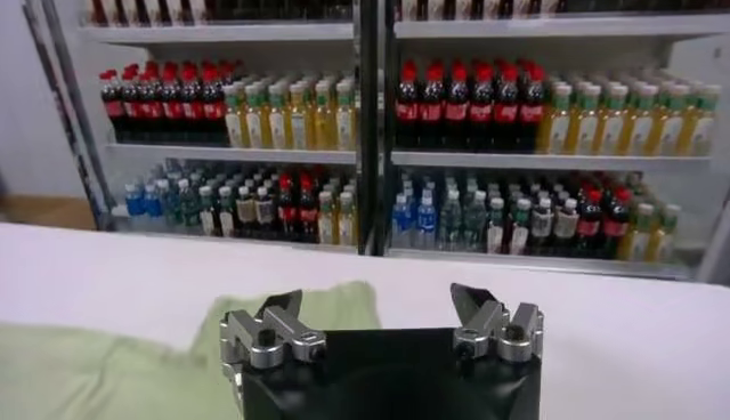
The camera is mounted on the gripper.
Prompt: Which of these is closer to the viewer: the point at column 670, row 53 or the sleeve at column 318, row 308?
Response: It's the sleeve at column 318, row 308.

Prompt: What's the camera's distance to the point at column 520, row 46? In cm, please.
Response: It's 124.9 cm away.

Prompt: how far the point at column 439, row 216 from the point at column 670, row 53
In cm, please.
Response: Around 94.1 cm.

